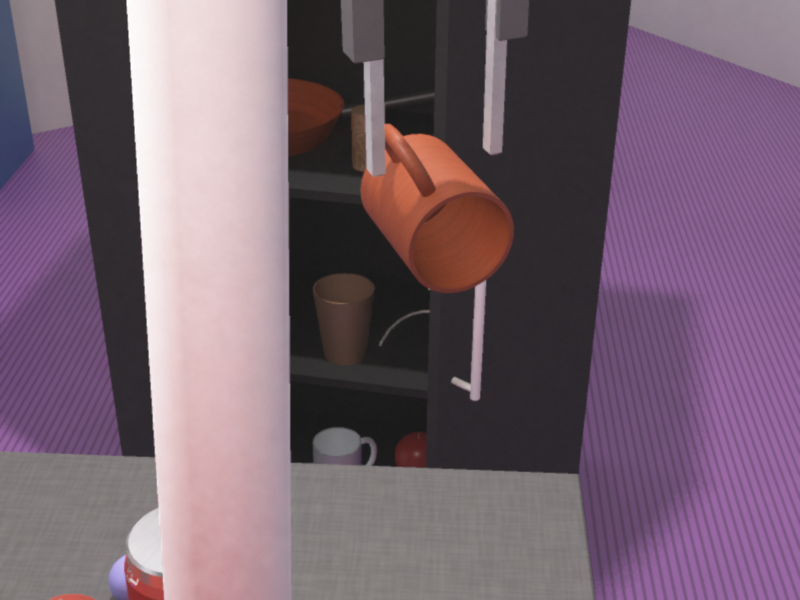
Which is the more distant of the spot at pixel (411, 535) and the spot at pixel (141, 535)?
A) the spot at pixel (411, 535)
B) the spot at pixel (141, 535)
A)
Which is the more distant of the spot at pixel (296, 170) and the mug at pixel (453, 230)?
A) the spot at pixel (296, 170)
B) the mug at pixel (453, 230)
A)
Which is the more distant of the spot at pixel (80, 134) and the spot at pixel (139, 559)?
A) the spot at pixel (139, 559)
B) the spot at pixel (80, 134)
B)
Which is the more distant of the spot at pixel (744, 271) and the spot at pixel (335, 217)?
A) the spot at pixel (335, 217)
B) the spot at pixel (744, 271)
B)
